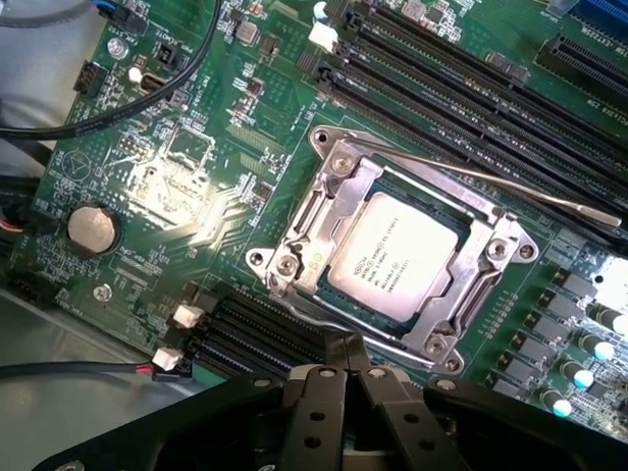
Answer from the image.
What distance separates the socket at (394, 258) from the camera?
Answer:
15.6 centimeters
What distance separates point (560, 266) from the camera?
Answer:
16.1 centimeters
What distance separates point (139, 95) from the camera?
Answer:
16.1 centimeters
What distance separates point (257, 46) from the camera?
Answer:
15.5 centimeters
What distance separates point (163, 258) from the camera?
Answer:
17.0 centimeters
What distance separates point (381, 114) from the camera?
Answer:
15.4 centimeters
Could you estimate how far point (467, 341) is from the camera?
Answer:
16.7 centimeters
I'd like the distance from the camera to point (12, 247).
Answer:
17.5 centimeters
